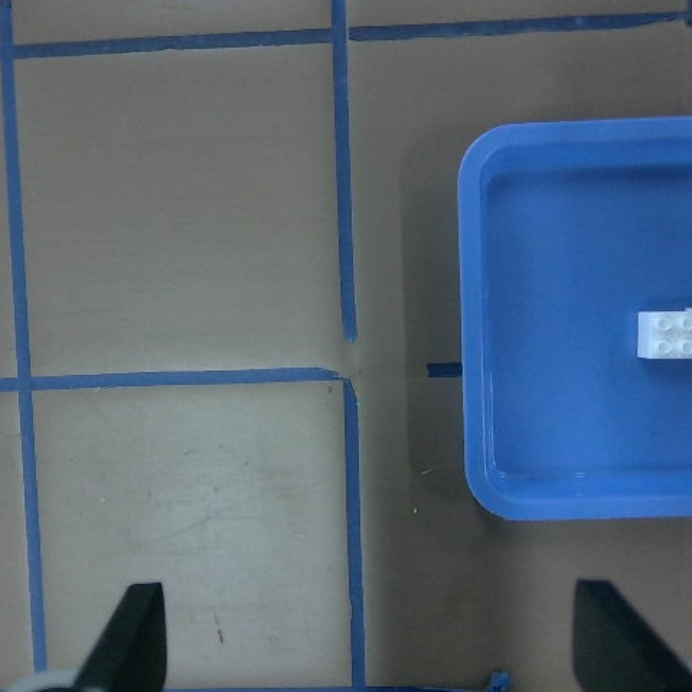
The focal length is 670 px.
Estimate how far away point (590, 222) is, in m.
0.471
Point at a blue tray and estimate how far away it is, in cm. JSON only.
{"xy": [597, 222], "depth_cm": 47.1}
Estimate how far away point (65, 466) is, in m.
0.497
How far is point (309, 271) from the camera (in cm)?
48.2
